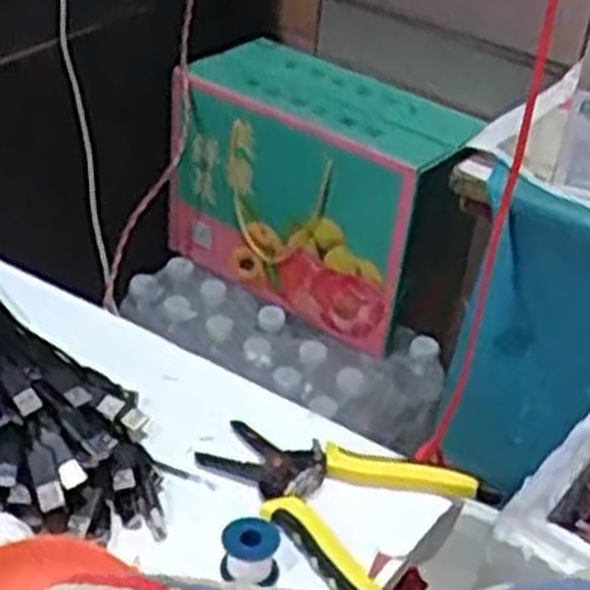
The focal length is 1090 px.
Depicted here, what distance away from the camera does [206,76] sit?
1.18 meters

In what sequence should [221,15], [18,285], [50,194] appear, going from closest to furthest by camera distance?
1. [18,285]
2. [50,194]
3. [221,15]

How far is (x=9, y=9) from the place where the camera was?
3.246 feet

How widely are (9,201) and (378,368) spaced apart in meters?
0.43

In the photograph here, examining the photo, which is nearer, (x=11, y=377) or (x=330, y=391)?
(x=11, y=377)

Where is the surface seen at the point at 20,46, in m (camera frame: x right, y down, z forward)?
(-0.252, -0.228, 1.010)

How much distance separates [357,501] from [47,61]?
1.897 feet

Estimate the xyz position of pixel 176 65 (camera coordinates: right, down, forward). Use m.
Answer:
(-0.129, -0.249, 1.199)

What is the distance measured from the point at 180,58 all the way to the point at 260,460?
2.206 feet

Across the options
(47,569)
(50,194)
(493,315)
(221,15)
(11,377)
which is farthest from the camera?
(221,15)

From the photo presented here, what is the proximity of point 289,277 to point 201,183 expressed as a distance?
0.15 metres

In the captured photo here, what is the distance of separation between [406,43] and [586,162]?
373 millimetres

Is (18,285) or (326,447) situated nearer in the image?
(326,447)

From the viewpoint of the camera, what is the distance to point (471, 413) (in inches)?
39.54

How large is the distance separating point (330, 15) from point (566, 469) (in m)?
0.73

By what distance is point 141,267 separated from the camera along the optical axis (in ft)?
4.29

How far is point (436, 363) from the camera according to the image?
1241 millimetres

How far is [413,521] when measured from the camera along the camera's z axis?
621mm

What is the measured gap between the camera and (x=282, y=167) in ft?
3.85

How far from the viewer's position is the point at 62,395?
0.59 metres

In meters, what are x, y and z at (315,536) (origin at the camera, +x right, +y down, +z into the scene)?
(0.011, 0.130, 0.586)

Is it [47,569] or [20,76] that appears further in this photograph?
[20,76]

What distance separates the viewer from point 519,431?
98.7 cm
